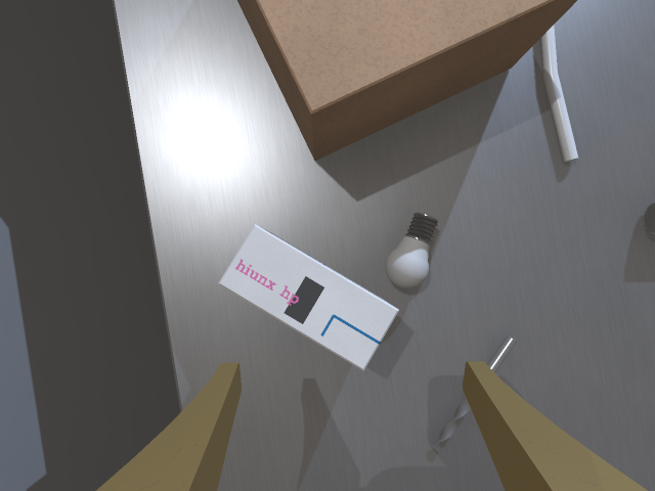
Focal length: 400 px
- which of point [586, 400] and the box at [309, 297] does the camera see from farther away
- point [586, 400]
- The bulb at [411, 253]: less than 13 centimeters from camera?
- no
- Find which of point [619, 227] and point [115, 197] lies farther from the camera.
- point [115, 197]
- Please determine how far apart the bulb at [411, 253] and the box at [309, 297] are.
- 6.4 centimeters
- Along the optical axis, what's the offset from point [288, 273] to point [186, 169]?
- 5.6 centimeters
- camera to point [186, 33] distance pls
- 22.3 centimeters
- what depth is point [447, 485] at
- 21.6 centimeters
